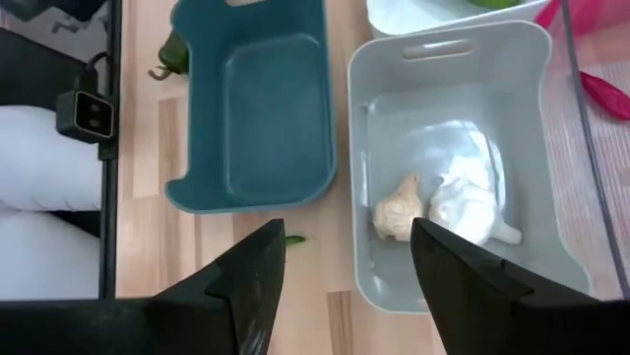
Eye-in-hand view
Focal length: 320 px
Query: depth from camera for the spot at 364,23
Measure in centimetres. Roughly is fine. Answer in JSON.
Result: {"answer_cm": 33}
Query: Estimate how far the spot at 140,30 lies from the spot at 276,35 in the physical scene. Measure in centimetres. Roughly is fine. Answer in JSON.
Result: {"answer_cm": 19}
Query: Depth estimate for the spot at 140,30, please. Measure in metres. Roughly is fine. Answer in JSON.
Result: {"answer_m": 0.39}
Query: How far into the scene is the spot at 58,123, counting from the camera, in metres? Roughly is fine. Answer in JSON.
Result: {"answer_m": 0.32}
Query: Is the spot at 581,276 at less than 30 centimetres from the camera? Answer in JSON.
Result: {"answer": true}
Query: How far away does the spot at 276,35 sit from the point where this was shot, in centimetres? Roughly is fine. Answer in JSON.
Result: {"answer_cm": 34}
